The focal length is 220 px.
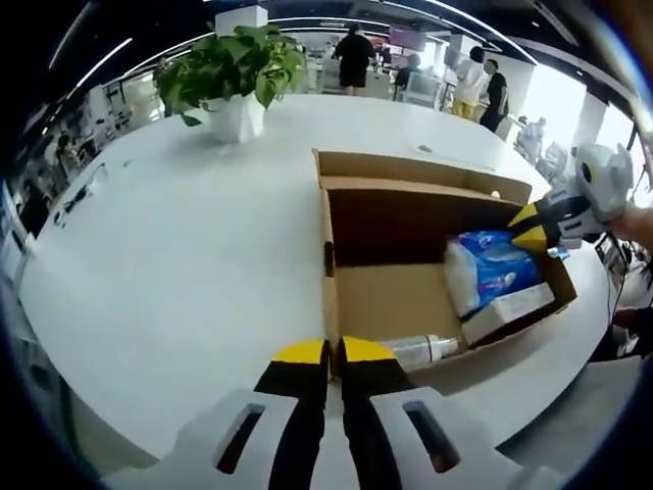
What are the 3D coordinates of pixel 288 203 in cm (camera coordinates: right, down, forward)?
(-6.8, -5.9, 31.1)

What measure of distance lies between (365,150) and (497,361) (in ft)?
1.489

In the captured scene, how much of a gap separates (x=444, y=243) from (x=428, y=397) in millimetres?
231

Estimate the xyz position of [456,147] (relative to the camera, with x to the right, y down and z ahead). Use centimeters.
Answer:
(37.7, -29.5, 53.9)

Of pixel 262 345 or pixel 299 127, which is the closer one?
pixel 262 345

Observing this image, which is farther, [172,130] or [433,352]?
[172,130]

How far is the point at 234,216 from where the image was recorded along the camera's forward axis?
0.288 metres

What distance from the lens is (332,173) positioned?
0.329 m

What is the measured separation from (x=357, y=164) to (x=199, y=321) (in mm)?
309

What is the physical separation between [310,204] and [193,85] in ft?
1.138

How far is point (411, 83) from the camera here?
6.598 ft

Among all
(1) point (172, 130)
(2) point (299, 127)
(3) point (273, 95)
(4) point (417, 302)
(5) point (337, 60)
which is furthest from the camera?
(5) point (337, 60)

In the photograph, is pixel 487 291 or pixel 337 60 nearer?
pixel 487 291

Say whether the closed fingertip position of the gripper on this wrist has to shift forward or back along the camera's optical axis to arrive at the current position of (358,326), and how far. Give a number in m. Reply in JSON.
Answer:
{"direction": "forward", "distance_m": 0.074}

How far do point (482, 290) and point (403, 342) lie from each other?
0.107m

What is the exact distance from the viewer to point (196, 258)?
9.35 inches

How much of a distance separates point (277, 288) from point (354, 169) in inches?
8.60

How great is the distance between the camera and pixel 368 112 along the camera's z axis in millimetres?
661

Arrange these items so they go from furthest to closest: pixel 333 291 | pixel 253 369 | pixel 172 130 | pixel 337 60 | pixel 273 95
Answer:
pixel 337 60 → pixel 172 130 → pixel 273 95 → pixel 253 369 → pixel 333 291

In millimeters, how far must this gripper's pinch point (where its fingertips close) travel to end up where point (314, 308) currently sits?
90

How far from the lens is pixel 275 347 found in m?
0.182

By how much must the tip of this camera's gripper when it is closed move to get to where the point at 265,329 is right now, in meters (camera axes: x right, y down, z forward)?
(-0.065, 0.034, 0.068)

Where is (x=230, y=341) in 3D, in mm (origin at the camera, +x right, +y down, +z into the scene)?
(-103, 97, 180)

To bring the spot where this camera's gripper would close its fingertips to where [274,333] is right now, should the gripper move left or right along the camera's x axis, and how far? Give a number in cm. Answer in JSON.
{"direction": "left", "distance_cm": 5.5}

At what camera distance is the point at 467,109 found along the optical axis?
2139 mm

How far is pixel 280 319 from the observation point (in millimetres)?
201

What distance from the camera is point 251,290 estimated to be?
21.9 centimetres
